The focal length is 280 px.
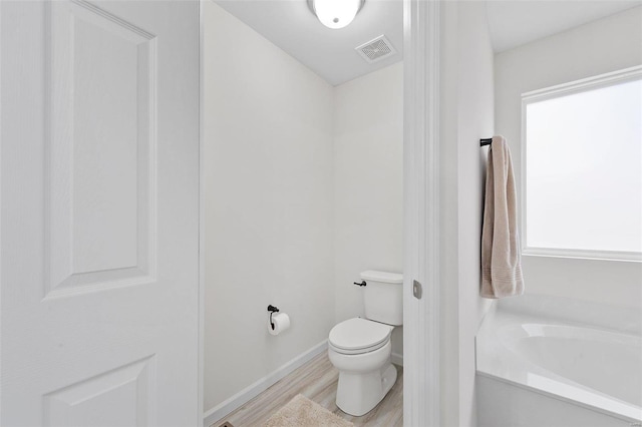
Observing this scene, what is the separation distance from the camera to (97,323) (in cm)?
58

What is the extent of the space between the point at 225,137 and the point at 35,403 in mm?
1484

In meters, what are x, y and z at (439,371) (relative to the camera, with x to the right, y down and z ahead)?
(0.43, 0.58, 1.03)

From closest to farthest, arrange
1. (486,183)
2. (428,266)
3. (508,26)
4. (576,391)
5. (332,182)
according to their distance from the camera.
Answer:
(428,266) → (576,391) → (486,183) → (508,26) → (332,182)

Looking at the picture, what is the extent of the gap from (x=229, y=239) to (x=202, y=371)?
40.8 inches

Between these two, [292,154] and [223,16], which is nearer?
[223,16]

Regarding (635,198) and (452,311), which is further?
(635,198)

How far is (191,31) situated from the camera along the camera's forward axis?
77 centimetres

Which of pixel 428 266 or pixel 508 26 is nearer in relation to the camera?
pixel 428 266

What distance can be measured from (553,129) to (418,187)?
1.80 m

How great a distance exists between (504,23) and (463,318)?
1.96 metres

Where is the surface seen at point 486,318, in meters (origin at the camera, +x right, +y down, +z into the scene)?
(1.06, 0.67, 1.81)

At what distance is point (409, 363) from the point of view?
40.3 inches

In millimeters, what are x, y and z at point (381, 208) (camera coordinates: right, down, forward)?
(511, -38, 2369)

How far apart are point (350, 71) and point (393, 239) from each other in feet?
4.88

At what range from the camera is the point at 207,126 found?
1.63 metres

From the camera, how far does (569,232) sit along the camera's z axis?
2.01 metres

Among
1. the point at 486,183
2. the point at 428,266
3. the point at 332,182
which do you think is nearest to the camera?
the point at 428,266

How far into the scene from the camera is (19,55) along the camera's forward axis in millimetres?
489

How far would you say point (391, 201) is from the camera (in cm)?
231

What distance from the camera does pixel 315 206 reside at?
2479 millimetres

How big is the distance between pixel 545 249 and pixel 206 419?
252cm

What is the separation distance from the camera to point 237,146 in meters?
1.83
